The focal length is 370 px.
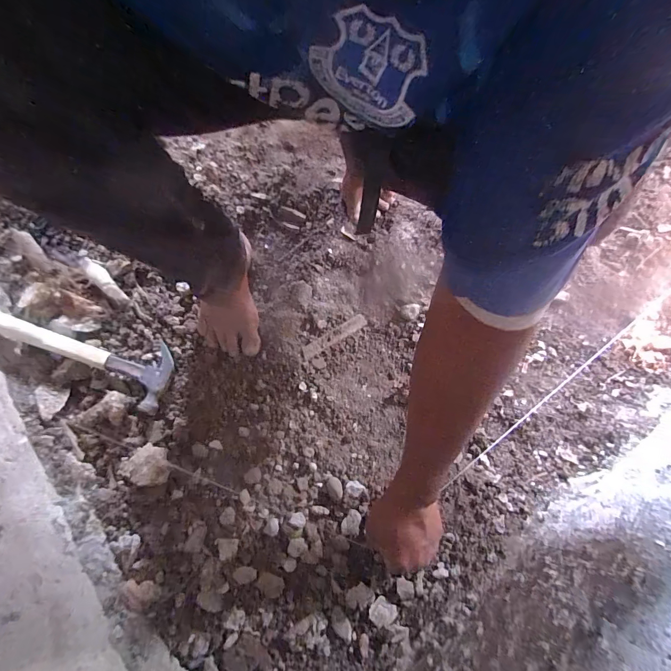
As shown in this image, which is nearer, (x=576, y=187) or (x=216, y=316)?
(x=576, y=187)

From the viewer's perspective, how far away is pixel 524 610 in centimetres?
38.1

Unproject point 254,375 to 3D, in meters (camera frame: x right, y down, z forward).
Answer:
(-0.132, 0.064, 0.594)

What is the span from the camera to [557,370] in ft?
1.969

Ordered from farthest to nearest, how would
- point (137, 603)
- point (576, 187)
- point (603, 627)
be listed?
point (137, 603)
point (603, 627)
point (576, 187)

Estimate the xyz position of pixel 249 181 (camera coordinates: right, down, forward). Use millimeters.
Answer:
(-167, -300, 712)

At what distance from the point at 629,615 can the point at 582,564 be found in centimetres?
8.8

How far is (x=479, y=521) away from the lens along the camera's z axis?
514 millimetres

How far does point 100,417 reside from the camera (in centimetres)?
53.5

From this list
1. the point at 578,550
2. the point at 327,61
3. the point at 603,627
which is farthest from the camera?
the point at 578,550

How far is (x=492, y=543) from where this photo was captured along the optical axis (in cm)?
49.7

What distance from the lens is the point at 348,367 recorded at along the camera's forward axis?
0.603 meters

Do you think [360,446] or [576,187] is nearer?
[576,187]

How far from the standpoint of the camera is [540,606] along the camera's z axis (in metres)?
0.370

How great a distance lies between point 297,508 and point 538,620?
30.4 centimetres

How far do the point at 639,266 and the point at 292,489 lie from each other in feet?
2.303

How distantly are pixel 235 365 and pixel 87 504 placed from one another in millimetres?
270

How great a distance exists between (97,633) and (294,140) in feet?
2.635

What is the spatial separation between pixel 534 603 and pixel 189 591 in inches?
16.10

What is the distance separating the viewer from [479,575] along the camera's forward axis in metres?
0.475

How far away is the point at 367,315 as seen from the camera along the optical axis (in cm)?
62.9

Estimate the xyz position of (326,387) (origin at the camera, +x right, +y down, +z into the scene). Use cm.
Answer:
(-1.4, 8.4, 59.0)

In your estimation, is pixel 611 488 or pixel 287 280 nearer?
pixel 611 488
